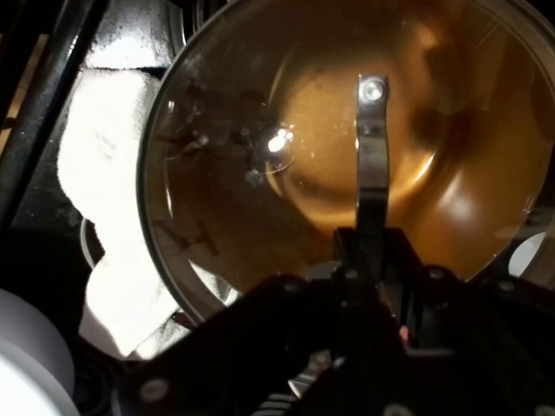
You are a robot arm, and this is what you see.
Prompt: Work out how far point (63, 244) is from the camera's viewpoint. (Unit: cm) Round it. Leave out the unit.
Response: 41

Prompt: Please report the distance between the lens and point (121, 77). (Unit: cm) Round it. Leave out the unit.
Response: 33

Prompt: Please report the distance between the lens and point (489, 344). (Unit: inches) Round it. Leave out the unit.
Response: 3

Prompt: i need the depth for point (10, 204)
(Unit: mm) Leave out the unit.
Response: 398

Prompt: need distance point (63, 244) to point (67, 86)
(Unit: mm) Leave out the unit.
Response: 147

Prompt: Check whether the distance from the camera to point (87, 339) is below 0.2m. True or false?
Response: false

